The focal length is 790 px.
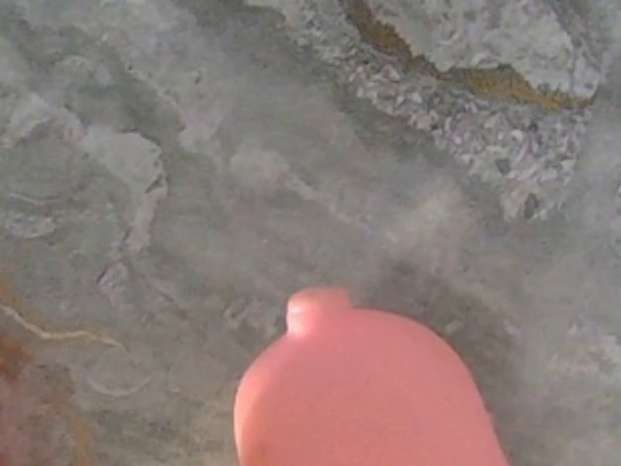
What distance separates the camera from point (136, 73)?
4.60 inches

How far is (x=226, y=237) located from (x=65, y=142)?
0.027 meters

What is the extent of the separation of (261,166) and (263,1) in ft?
0.080

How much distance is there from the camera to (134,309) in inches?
4.40

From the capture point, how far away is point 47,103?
118 mm

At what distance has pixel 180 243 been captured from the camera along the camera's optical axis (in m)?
0.112

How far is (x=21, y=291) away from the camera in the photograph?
0.114 meters

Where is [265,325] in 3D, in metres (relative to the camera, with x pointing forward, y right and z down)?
(0.109, -0.006, 0.013)

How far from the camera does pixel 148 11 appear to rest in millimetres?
118

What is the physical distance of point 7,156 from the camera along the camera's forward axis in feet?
0.385

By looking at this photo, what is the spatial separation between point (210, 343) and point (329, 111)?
36 mm

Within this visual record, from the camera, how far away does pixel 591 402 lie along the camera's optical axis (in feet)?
0.335

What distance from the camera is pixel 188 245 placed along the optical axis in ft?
0.368

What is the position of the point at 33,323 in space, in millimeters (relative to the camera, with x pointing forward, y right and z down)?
(113, -39, 13)

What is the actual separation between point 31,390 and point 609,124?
8.9 centimetres

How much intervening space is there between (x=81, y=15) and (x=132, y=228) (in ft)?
0.108

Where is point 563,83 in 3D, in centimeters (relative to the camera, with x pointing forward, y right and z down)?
(10.9, 3.6, -2.1)

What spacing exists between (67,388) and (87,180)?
0.096 feet
